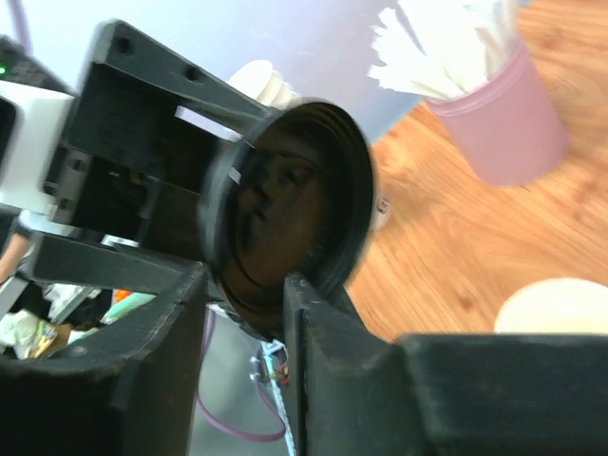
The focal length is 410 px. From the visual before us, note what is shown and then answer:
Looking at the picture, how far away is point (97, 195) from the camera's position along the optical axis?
0.20 metres

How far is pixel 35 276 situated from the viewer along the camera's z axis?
167 millimetres

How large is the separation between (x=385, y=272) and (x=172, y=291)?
0.47 m

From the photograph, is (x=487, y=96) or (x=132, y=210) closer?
(x=132, y=210)

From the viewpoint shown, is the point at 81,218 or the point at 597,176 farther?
the point at 597,176

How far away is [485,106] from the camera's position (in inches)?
16.73

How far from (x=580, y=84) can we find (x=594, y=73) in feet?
0.06

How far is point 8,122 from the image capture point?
0.17 m

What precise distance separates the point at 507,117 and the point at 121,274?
41.1 cm

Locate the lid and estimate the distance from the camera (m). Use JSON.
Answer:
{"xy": [290, 199], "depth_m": 0.175}

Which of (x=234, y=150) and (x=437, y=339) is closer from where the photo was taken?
(x=437, y=339)

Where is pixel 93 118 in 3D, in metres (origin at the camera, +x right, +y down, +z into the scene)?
(-0.098, -0.051, 0.180)

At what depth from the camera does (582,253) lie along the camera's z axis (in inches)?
16.76

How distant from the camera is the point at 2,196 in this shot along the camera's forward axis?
175 millimetres

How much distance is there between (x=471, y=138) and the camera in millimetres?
462

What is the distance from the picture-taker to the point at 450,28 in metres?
0.43

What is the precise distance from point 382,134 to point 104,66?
2.046 feet

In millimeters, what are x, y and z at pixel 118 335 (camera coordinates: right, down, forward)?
(-39, 23, 81)
